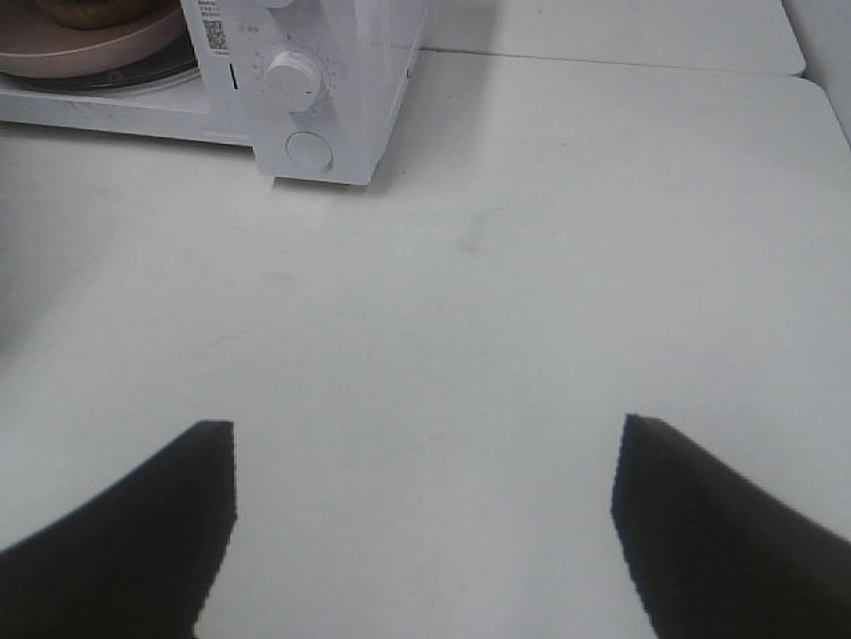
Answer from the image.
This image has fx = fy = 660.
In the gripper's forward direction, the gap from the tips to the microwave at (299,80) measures 37 cm.
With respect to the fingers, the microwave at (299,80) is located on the left.
